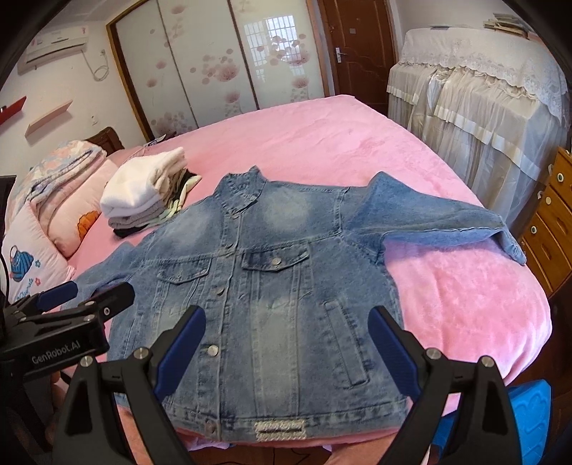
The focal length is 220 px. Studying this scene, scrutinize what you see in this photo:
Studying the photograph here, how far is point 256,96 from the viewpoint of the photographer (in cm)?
176.8

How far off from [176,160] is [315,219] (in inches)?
20.00

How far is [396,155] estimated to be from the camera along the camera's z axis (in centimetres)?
54.8

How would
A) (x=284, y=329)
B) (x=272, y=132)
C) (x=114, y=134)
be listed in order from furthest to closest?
1. (x=114, y=134)
2. (x=272, y=132)
3. (x=284, y=329)

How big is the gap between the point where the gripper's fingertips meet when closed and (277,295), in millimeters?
198

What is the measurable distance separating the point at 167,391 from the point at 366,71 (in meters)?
3.058

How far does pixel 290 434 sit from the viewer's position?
0.200 metres

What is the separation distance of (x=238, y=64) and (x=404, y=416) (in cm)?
241.4

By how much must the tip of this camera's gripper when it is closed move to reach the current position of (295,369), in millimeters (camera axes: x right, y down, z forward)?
(9, 119, 118)

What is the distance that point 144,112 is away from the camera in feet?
5.706

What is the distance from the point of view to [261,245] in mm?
409

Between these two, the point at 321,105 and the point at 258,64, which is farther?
the point at 258,64

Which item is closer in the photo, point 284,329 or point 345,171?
point 284,329

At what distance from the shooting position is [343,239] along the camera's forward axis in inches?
14.57

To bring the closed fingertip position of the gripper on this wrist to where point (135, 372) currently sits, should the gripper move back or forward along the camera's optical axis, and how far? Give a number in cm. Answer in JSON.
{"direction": "back", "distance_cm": 7.1}

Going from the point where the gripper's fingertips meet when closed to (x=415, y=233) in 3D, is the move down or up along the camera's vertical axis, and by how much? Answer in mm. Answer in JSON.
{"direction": "up", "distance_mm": 57}

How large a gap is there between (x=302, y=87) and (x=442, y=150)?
1.458 m

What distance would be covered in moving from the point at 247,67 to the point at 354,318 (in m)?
2.232

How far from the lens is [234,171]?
68.1cm

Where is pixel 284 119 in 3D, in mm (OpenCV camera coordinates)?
(-15, -678, 1029)

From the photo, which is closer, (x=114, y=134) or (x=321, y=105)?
(x=321, y=105)

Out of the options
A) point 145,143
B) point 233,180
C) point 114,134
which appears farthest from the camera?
point 145,143

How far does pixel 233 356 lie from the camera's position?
26.9 cm

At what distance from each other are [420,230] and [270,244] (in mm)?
268

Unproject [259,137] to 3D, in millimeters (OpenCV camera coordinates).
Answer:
(-126, -490, 891)

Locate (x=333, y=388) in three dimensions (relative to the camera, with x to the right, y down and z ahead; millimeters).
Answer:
(57, 176, 225)

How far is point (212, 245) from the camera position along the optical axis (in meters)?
0.431
